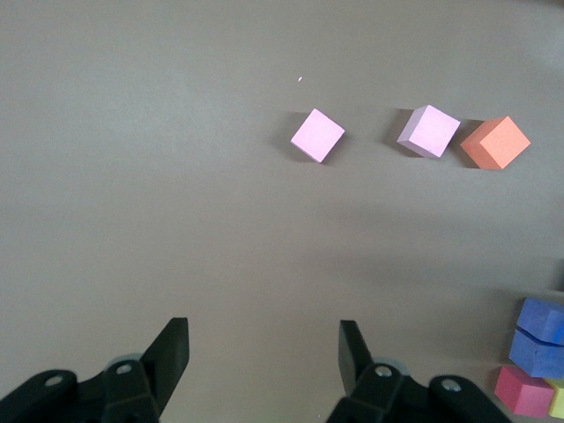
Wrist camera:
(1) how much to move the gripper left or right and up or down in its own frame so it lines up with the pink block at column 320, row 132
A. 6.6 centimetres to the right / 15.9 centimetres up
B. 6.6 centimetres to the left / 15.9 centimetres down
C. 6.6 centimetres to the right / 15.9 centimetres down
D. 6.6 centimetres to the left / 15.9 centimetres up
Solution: A.
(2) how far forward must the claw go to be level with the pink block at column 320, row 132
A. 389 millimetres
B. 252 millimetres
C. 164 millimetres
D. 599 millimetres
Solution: A.
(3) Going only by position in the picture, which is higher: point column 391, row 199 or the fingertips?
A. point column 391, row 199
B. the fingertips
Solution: A.
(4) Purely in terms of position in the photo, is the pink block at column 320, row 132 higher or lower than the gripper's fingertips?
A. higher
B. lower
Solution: A.
